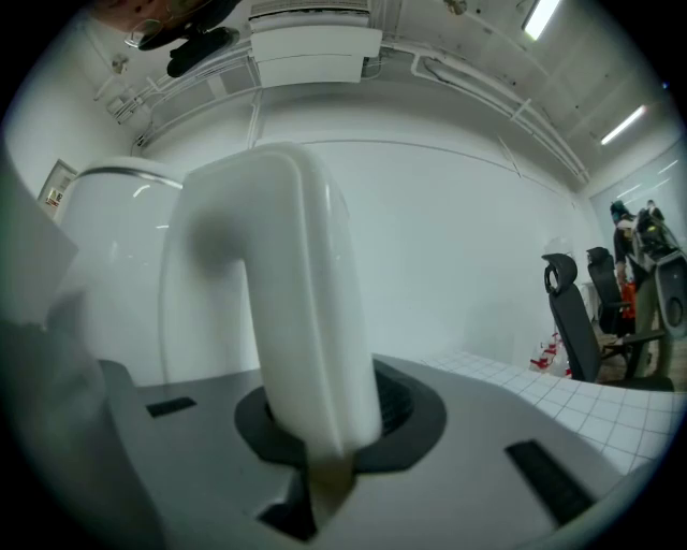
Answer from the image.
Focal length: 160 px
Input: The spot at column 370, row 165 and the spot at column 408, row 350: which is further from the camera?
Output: spot at column 370, row 165
